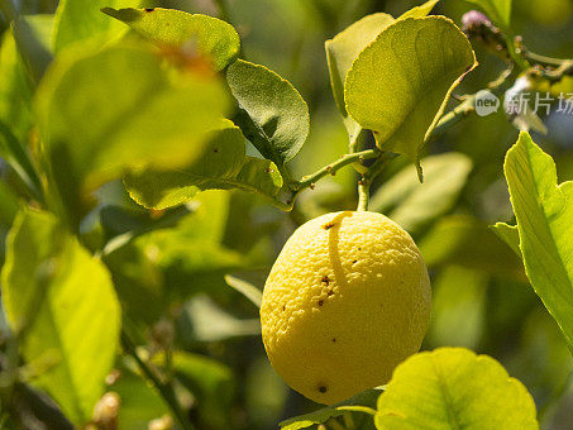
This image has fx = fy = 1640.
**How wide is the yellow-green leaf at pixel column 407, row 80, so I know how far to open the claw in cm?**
approx. 4.7cm

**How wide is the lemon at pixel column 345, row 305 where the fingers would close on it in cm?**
approx. 6.7cm

